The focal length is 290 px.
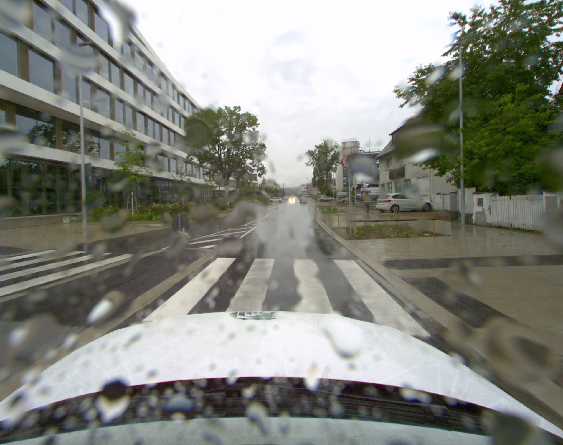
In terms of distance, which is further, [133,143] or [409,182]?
[409,182]

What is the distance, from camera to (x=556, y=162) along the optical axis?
931 centimetres

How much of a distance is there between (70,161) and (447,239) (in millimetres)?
32233

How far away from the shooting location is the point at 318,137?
11.8 metres

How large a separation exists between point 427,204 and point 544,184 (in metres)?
12.0

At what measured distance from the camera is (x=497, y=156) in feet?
43.0

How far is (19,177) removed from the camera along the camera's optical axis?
31.0 m

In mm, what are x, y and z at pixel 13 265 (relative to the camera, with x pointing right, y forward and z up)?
(-6251, 6030, -1011)

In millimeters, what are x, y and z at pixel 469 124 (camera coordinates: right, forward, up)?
(7980, 13125, 4215)

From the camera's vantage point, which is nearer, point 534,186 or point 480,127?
point 534,186

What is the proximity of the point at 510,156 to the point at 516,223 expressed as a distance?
4.61 metres

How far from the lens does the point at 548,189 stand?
39.8 ft

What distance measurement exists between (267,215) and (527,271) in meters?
18.1

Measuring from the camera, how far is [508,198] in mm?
11812

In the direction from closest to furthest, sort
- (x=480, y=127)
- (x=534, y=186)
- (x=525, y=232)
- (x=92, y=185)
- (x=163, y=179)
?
(x=525, y=232)
(x=534, y=186)
(x=480, y=127)
(x=92, y=185)
(x=163, y=179)

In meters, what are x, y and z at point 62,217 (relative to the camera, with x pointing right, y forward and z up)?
(-13.17, 15.66, 0.25)

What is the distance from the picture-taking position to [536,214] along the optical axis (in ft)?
35.1

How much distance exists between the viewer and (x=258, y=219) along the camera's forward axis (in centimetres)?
1998

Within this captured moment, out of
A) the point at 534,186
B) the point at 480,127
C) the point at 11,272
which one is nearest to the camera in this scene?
the point at 11,272

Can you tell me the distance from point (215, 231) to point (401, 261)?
26.8ft

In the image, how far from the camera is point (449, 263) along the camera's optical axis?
6.69 metres

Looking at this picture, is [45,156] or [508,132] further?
[45,156]

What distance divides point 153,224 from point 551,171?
16.6 meters
